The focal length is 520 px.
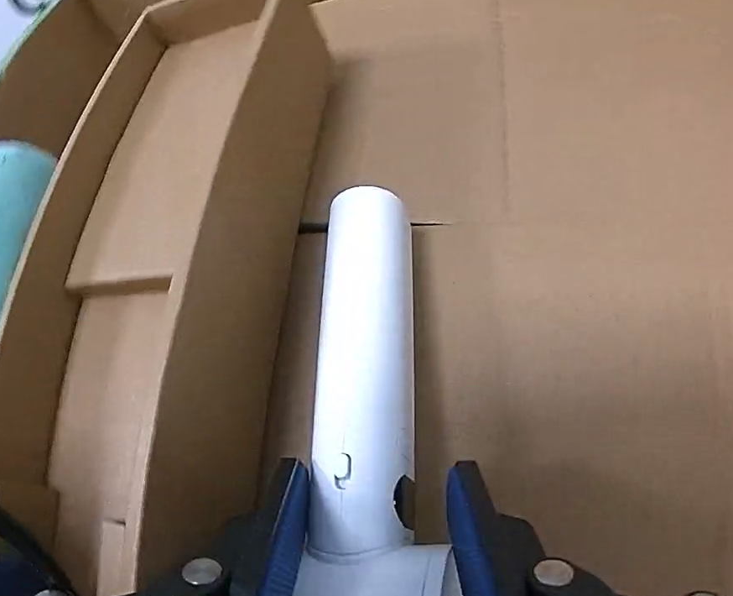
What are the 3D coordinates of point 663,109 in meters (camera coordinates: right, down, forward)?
(0.128, -0.084, 0.187)

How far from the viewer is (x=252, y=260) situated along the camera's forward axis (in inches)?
6.43

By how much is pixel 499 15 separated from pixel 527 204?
12.7cm

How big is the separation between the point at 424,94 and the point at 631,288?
0.130 meters

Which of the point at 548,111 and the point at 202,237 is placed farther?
the point at 548,111

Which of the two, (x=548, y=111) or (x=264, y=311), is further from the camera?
(x=548, y=111)

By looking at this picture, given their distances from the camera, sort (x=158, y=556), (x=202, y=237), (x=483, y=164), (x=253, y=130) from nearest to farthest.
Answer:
(x=158, y=556), (x=202, y=237), (x=253, y=130), (x=483, y=164)

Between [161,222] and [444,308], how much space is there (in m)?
0.105

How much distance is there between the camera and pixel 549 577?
0.071 meters

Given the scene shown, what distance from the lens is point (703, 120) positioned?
7.05 inches

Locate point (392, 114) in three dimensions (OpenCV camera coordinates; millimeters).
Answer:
(12, -85, 228)

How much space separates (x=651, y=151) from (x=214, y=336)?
0.178 meters

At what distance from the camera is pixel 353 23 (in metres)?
0.272

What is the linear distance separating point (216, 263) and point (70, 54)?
0.864 feet

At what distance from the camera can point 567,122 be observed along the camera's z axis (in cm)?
19.8

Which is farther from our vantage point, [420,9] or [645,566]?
[420,9]

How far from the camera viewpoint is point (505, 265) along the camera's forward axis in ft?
0.590

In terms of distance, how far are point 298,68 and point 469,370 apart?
0.446ft

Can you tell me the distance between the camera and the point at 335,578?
0.097 m

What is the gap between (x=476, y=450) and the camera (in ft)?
0.508

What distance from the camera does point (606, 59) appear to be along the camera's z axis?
20.7cm

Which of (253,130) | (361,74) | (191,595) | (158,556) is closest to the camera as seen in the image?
(191,595)

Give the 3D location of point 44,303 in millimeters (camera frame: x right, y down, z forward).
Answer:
(-118, 0, 163)
